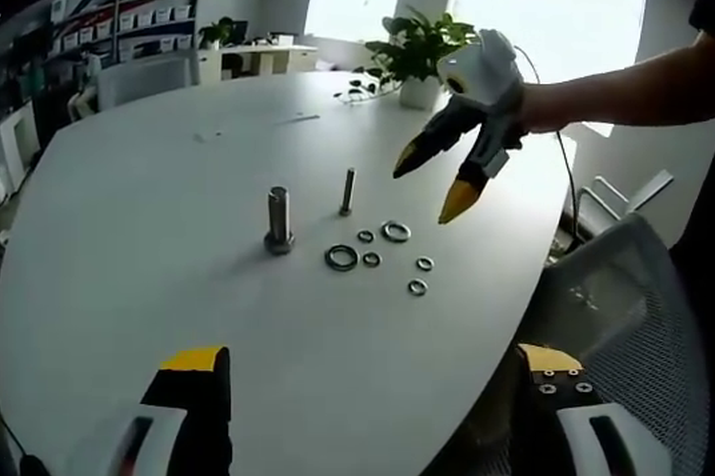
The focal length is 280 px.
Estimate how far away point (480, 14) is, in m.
1.829
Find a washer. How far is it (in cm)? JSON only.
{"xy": [334, 250], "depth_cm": 29.7}
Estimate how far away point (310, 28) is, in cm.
320.3
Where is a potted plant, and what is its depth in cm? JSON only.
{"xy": [404, 62], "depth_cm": 76.5}
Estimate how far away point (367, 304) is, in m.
0.250
